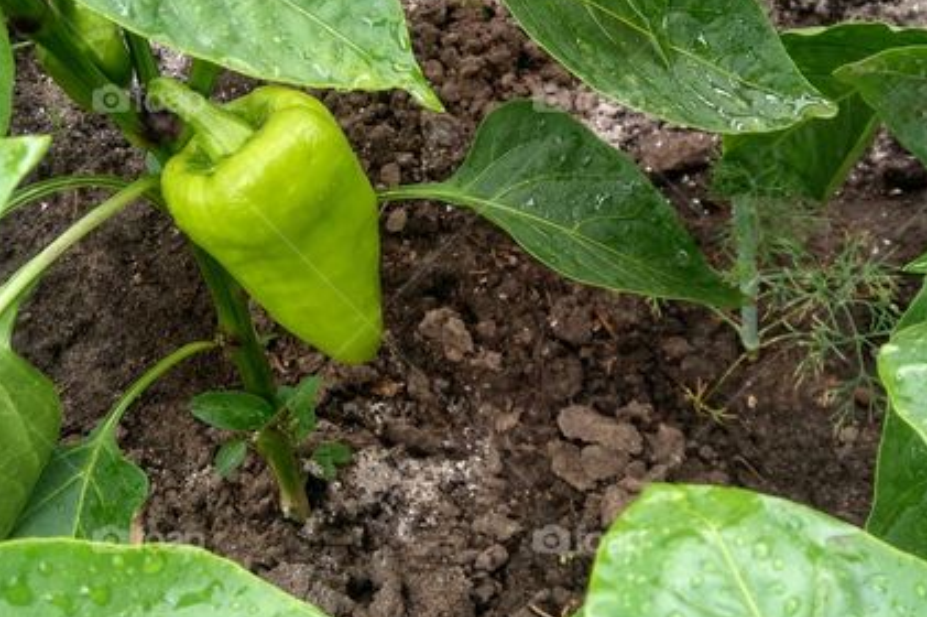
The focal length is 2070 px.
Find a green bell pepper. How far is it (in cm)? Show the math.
Position in the image: (282, 212)
Edges: (183, 89), (373, 355)
Size in the image = sqrt((373 - 183)^2 + (355 - 89)^2) = 327 px
True size ≈ 8.6 cm
Distance = focal length * true size / size in the image = 2070 * 8.6 / 327 = 54.4 cm
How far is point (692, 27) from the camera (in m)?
0.529
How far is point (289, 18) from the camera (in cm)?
44.1
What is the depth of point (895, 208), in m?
0.738
